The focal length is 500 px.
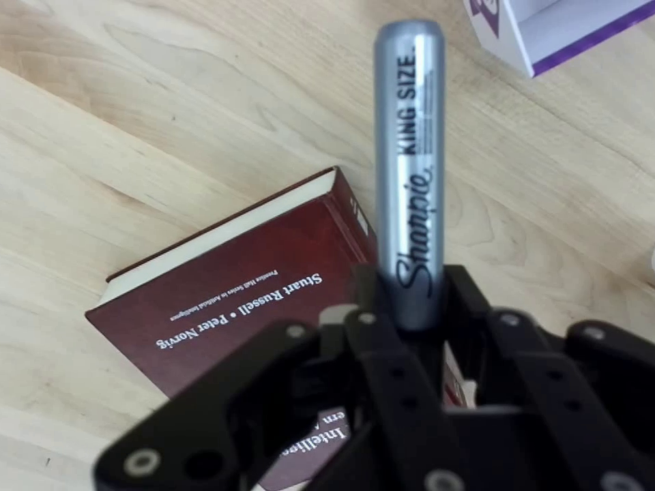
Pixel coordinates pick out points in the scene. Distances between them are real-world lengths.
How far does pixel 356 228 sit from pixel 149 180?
142mm

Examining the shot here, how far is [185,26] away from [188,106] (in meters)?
0.05

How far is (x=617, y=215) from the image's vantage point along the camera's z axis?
355mm

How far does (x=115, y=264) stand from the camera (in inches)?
14.47

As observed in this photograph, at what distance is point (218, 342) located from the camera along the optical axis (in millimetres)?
359

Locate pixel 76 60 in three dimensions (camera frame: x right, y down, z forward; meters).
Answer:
(-0.148, -0.109, 0.293)

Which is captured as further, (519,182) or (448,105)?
(519,182)

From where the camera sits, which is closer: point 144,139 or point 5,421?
point 144,139

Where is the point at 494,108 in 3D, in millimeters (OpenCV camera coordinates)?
(104, -85, 313)

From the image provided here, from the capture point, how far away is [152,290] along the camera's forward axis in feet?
1.10

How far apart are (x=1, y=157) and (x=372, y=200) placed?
245mm

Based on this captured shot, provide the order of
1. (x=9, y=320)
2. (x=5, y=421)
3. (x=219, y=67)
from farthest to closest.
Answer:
(x=5, y=421) > (x=9, y=320) > (x=219, y=67)

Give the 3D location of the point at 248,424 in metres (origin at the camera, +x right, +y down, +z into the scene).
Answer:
(-0.015, 0.035, 0.097)

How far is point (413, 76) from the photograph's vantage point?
0.458ft

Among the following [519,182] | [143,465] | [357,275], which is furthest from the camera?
[519,182]

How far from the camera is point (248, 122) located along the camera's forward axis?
0.31 metres

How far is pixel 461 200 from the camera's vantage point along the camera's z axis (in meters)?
0.35

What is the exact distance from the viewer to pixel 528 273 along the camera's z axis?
0.38 metres

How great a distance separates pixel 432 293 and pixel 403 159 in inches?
1.64

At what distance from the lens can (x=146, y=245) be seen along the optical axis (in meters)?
0.36

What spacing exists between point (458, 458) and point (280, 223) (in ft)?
0.80

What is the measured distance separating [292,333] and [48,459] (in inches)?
19.35
